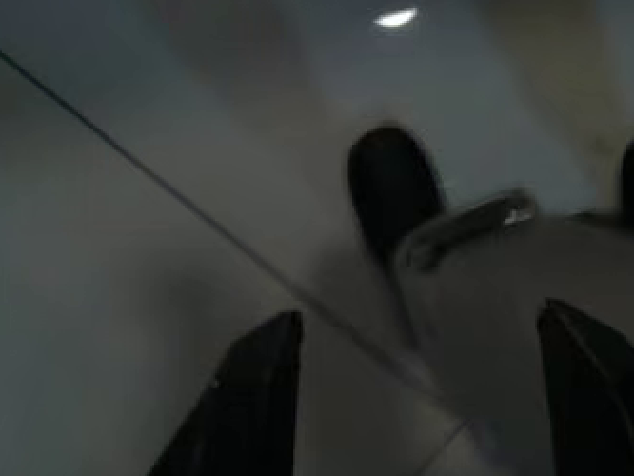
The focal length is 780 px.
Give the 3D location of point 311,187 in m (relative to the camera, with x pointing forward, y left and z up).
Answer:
(0.616, 0.003, 0.039)

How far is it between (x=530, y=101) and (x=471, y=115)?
0.048 m

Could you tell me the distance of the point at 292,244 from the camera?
2.032 feet

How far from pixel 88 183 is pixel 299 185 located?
16.0 cm

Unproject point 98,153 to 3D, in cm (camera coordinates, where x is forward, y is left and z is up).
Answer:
(59.9, 16.3, 6.3)

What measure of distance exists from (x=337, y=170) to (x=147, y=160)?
0.478 feet

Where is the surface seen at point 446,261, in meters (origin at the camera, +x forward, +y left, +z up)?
(0.254, -0.043, -0.008)

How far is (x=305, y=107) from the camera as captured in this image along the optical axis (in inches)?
23.85

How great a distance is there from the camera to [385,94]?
1.989 ft

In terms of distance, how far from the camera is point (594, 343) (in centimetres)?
9.9

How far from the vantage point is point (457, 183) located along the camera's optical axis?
0.621 m

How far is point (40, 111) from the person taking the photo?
0.592 m

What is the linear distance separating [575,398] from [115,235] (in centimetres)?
54.3

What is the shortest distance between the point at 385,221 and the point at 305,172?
0.242ft

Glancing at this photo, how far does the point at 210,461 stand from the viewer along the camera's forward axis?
0.268 ft

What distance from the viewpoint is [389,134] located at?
600 millimetres

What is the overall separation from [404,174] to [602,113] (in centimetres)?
16.9

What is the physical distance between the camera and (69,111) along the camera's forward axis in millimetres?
594
